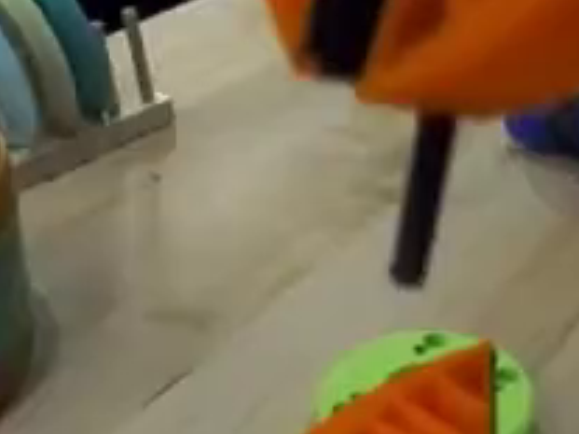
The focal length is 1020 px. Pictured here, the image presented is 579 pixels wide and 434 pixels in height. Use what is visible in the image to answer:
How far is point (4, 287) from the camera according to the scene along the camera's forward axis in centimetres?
43.0

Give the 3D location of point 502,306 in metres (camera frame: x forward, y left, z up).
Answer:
(0.486, -0.103, -0.043)

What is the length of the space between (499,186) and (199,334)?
20.5cm

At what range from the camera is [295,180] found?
24.27 inches

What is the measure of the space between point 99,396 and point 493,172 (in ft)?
0.888

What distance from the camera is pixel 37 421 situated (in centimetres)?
44.8

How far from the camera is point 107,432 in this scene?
43.7cm

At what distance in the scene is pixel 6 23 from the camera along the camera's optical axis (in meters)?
0.604

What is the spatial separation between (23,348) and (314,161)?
237 millimetres

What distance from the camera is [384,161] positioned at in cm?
63.0

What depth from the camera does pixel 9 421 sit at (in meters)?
0.449

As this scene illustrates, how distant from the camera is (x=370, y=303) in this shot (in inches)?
19.66

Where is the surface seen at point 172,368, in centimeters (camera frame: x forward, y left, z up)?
(47.1, 5.1, -6.8)

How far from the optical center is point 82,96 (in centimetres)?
64.0

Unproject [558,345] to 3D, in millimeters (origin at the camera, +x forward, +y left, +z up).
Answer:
(455, -123, -59)

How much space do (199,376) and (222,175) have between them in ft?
0.622

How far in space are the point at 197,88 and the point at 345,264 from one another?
0.253 m

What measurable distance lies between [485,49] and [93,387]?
0.396 m
